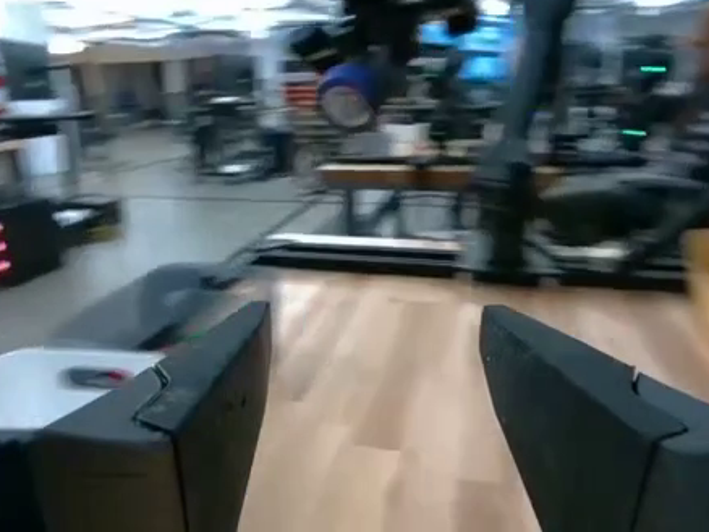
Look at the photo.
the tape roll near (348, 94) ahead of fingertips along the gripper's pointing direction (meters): 0.398
